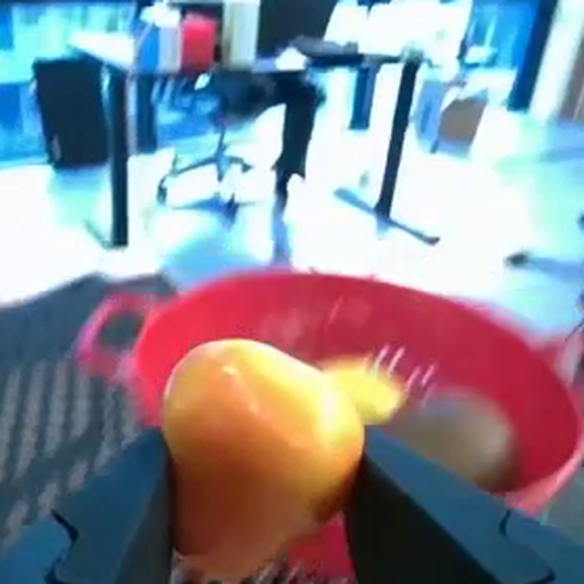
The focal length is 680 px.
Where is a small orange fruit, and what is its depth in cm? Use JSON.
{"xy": [256, 428], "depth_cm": 9.0}
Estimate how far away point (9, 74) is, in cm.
360.3
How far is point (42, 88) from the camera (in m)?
3.38
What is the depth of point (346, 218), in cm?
325.6
